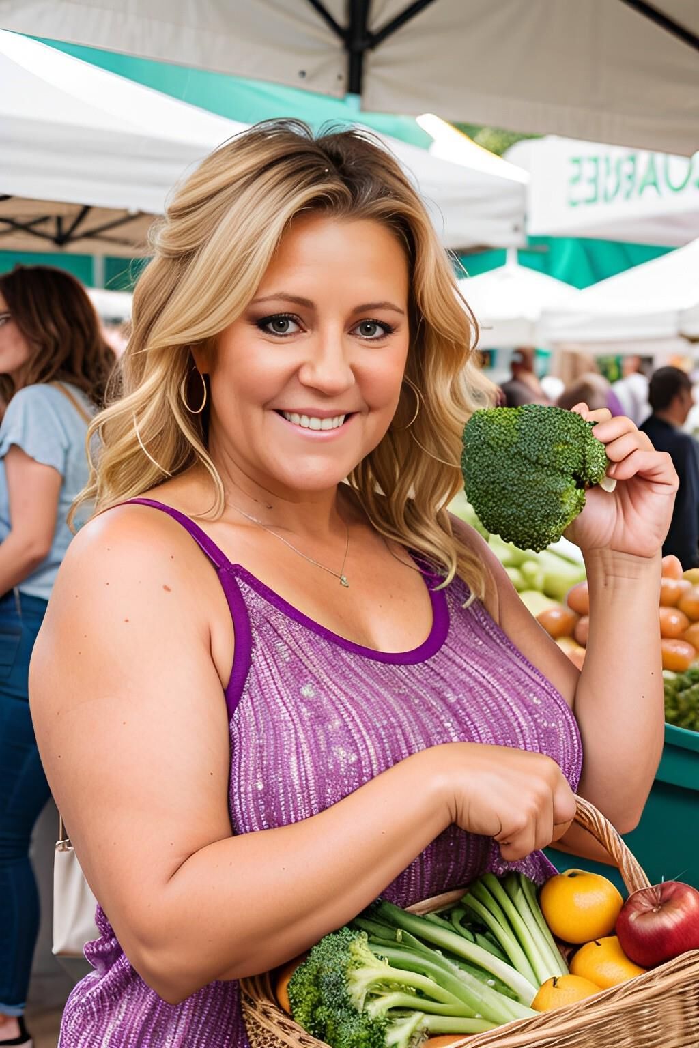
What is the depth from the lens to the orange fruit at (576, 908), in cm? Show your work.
Opposite edges: (539, 903), (623, 903)
Physical span parallel to the image plane ≈ 11.4 cm
Span in the image = 623 - 539 = 84 px
Focal length ≈ 1040 px
Distance from the camera = focal length * physical span / span in the image = 1040 * 11.4 / 84 = 141.1 cm
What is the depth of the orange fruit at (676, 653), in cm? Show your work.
Opposite edges: (661, 655), (696, 655)
Physical span parallel to the image plane ≈ 10.6 cm
Span in the image = 696 - 661 = 35 px
Distance from the camera = focal length * physical span / span in the image = 1040 * 10.6 / 35 = 315.0 cm
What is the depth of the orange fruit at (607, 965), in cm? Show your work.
Opposite edges: (585, 943), (618, 984)
Physical span parallel to the image plane ≈ 6.6 cm
Span in the image = sqrt((618 - 585)^2 + (984 - 943)^2) = 53 px
Distance from the camera = focal length * physical span / span in the image = 1040 * 6.6 / 53 = 129.5 cm
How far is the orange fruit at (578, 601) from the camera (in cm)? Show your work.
Opposite edges: (580, 582), (580, 616)
Physical span parallel to the image plane ≈ 11.3 cm
Span in the image = 616 - 582 = 34 px
Distance from the camera = focal length * physical span / span in the image = 1040 * 11.3 / 34 = 345.6 cm
